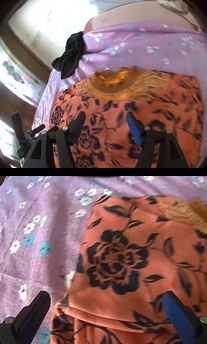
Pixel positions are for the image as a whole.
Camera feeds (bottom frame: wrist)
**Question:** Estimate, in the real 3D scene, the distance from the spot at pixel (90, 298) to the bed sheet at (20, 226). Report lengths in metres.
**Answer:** 0.197 m

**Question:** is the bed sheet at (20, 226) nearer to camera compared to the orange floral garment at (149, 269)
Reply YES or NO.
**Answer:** NO

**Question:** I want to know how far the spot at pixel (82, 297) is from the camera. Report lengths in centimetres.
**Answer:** 12.3 cm

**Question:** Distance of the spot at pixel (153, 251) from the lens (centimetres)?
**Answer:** 15.3 cm

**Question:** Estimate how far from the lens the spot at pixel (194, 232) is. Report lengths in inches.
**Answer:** 6.3 in

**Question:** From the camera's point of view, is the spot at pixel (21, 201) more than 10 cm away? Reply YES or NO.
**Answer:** YES

